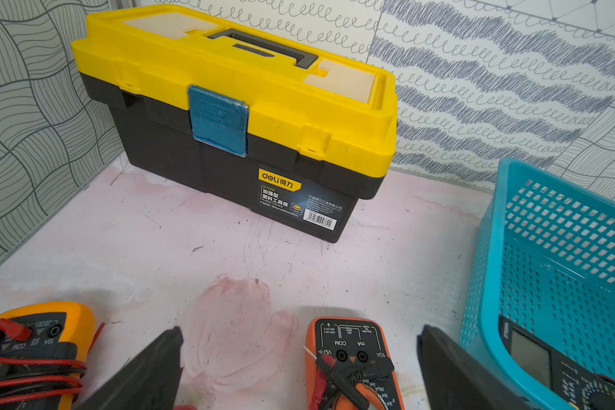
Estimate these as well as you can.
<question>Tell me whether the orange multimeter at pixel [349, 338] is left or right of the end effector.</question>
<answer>Right</answer>
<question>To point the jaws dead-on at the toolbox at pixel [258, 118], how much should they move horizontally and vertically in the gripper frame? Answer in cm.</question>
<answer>Left: 4.2 cm, up: 4.5 cm</answer>
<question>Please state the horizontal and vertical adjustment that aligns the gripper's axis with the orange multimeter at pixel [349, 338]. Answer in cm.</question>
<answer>Right: 4.5 cm, down: 12.4 cm</answer>
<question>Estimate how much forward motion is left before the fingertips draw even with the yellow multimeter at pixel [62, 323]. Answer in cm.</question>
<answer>6.9 cm</answer>
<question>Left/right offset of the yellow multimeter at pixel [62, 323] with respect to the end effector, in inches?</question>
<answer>Left: 7.2 in</answer>
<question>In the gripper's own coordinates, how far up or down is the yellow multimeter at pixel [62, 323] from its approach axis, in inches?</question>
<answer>Down: 3.0 in</answer>
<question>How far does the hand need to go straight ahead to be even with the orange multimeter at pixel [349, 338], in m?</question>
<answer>0.091 m</answer>
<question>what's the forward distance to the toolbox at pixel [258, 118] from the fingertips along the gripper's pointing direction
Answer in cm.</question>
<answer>18.9 cm</answer>
